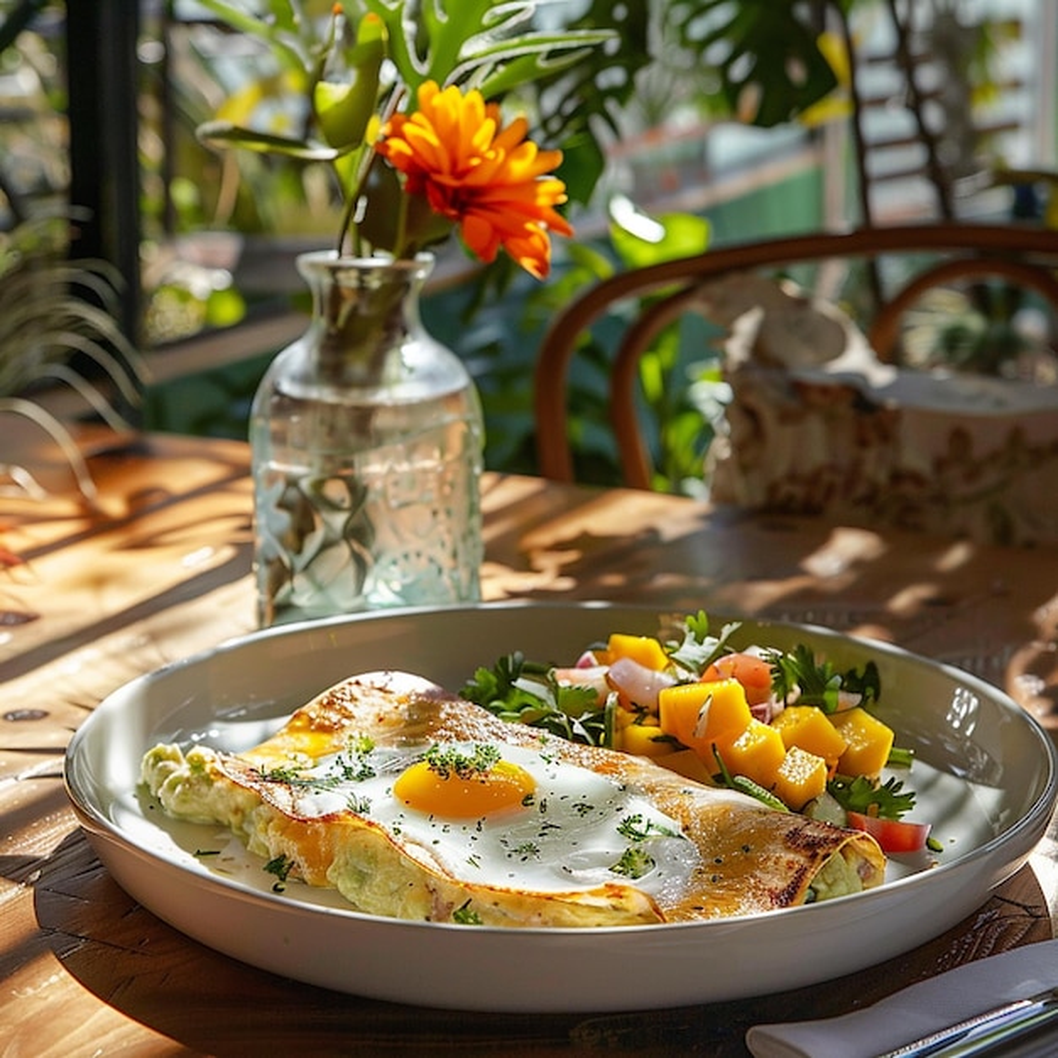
the omelette long side = 19.8 centimetres
max dimension of the diced tomato seen at [891, 832] = 2.2 centimetres
the omelette seen at [497, 818] to the clear glass bottle vase seen at [365, 455] straight line = 24.8 centimetres
breadth of the clear glass bottle vase seen at [365, 455] = 8.1 centimetres
the mango cube seen at [703, 714] width across = 2.4 centimetres
